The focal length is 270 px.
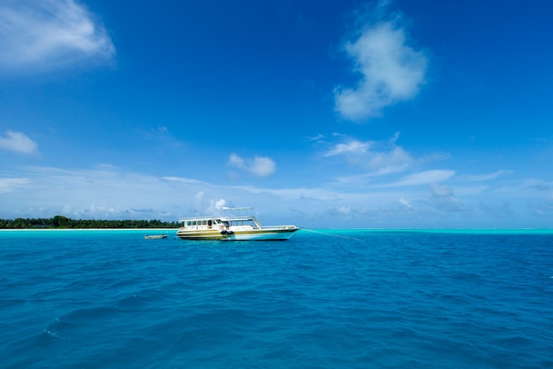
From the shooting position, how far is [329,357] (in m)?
7.78

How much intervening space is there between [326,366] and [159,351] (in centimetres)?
493

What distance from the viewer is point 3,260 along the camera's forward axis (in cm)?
2888

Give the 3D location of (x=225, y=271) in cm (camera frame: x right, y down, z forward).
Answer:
(-433, 738, 2284)

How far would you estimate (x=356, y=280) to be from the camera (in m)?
18.5

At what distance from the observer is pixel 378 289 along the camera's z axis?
1584 cm

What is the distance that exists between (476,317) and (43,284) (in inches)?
941

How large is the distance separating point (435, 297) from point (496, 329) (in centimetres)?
422

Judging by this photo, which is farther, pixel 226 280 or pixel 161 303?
pixel 226 280

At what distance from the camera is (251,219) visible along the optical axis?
52.6m

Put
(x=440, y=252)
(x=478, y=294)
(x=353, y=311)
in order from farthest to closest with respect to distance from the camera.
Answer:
(x=440, y=252) > (x=478, y=294) > (x=353, y=311)

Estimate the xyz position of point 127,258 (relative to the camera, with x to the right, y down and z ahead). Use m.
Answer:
(-17.38, 8.66, 31.28)

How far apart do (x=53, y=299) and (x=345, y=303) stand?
14.7 meters

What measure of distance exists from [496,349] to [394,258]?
2412 cm

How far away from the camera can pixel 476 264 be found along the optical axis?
26719mm

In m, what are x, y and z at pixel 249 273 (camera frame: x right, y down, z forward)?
(-2.16, 7.15, 21.47)

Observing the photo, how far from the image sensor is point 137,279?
62.3ft

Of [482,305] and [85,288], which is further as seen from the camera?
[85,288]

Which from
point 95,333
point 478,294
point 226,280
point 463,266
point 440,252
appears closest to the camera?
point 95,333

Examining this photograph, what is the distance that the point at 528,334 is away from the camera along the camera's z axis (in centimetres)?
954

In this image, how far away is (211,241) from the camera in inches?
2244

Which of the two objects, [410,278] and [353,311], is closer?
[353,311]

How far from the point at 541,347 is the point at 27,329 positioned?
17475 millimetres
